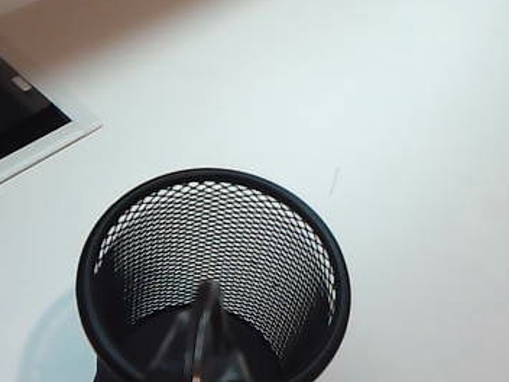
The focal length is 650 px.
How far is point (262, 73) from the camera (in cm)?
44.9
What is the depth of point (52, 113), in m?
0.391
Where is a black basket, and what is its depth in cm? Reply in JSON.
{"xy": [188, 227], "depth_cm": 25.8}
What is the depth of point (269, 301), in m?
0.281
